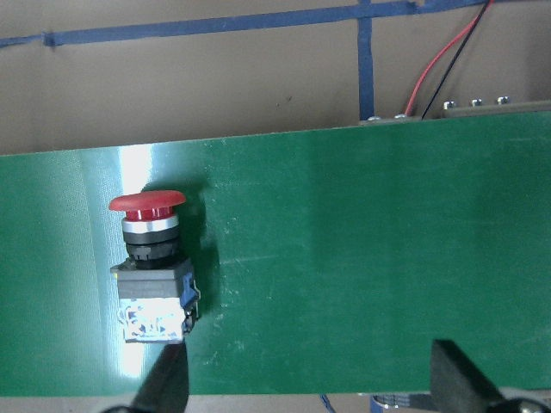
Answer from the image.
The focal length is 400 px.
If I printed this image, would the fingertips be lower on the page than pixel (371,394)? No
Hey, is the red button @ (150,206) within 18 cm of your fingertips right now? Yes
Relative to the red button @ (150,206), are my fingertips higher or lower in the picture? Lower
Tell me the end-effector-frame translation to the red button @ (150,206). Left 7.9 cm, up 5.2 cm, forward 5.9 cm
